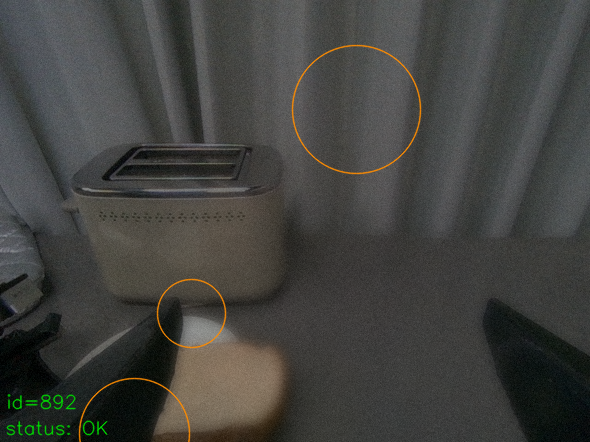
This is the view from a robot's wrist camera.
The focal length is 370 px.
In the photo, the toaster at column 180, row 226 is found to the left of the gripper.
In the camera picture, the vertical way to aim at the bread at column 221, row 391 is down.
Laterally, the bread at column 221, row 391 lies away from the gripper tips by 7.3 cm to the left.
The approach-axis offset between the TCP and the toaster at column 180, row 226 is 29.0 cm.
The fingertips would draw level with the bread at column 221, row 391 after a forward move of 12.8 cm.
